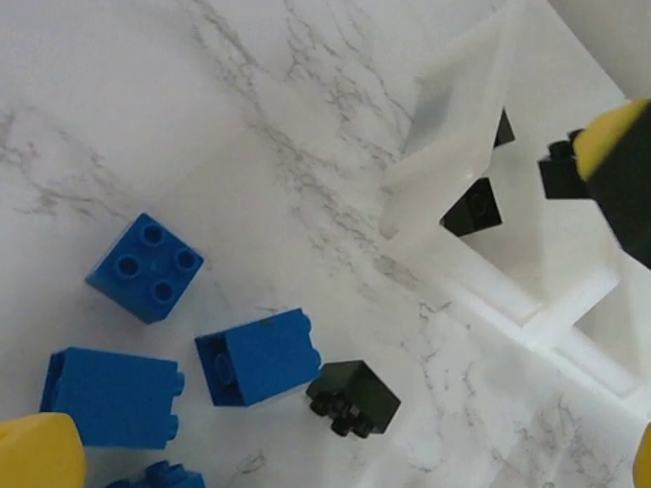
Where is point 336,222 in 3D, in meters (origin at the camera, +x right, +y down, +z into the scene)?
(0.006, -0.011, 0.302)

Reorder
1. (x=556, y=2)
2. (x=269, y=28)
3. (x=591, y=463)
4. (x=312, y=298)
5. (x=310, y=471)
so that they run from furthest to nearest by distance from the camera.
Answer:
(x=556, y=2) → (x=591, y=463) → (x=269, y=28) → (x=312, y=298) → (x=310, y=471)

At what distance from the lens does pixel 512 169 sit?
1.318 ft

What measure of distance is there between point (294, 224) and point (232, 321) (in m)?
0.06

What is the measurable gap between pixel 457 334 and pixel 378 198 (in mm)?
98

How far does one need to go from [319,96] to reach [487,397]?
21.1 centimetres

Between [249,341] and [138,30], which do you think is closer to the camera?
[249,341]

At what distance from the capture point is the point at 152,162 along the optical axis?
0.25 meters

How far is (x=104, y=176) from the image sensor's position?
0.24m

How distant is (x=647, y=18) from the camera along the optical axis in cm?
49.5

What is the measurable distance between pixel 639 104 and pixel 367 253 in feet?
0.51

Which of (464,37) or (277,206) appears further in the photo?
(464,37)

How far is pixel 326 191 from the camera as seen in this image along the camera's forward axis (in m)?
0.30

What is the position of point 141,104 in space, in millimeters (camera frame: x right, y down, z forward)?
(-82, -62, 253)

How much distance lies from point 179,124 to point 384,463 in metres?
0.20

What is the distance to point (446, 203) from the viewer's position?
27.0 centimetres

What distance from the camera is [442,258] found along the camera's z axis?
0.941ft

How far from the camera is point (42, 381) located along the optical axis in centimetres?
20.5

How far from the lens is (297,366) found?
0.763 ft

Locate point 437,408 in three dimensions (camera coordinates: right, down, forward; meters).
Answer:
(0.066, 0.096, 0.315)

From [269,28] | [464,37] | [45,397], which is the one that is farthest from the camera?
[464,37]

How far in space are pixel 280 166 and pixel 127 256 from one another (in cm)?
10.5

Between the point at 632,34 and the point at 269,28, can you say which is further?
the point at 632,34
